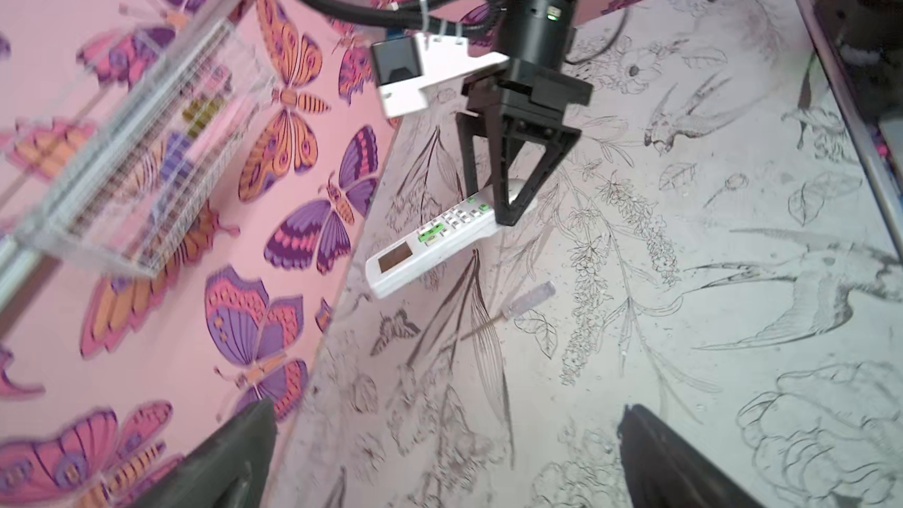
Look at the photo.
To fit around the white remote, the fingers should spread 34 millimetres.
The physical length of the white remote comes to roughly 105 millimetres.
